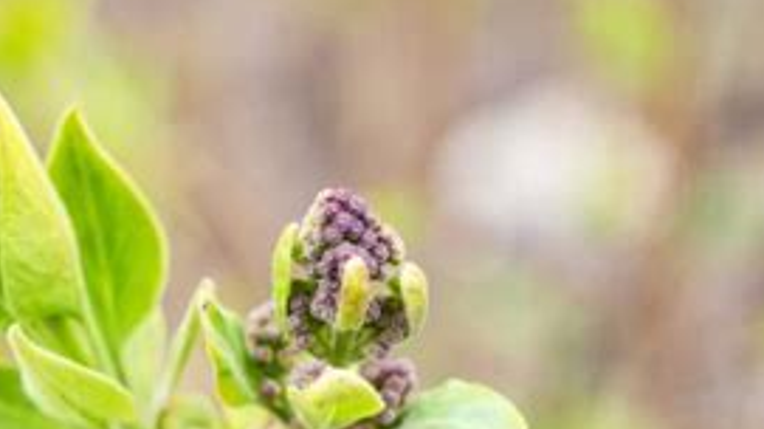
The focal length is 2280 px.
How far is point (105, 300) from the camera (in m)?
0.267
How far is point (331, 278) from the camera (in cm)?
23.0
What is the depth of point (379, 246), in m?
0.231
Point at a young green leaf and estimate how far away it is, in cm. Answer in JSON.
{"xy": [32, 227], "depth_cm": 24.5}
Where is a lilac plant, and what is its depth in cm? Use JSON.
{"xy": [136, 407], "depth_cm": 25.6}
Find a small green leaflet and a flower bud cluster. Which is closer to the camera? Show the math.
Small green leaflet: at (108, 230), depth ~ 26.7 cm
Flower bud cluster: at (339, 311), depth ~ 22.8 cm
Comparison: 22.8 < 26.7
Closer to the camera: flower bud cluster
